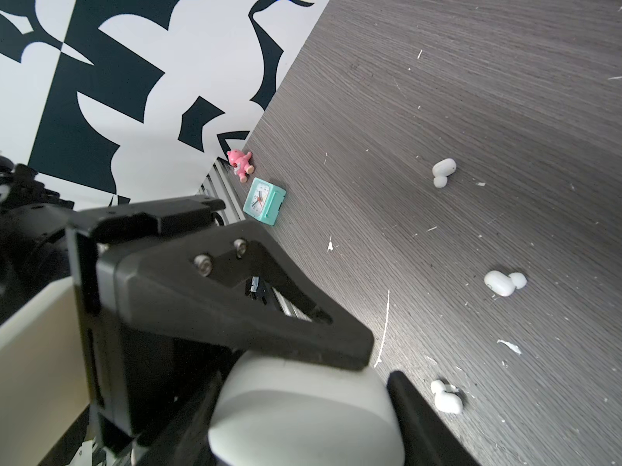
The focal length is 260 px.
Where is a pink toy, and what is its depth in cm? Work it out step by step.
Position in the image: (238, 159)
Edge pixels: (238, 150), (245, 181)
Apparent size = √((245 - 238)² + (181 - 150)²) = 32 px
Physical size ≈ 5.8 cm
Distance from the camera = focal length · physical size / apparent size = 260 · 5.8 / 32 = 47.1 cm
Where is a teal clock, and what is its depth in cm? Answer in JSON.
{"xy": [264, 199], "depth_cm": 42.2}
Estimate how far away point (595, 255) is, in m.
0.190
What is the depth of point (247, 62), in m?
0.525
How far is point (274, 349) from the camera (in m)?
0.079
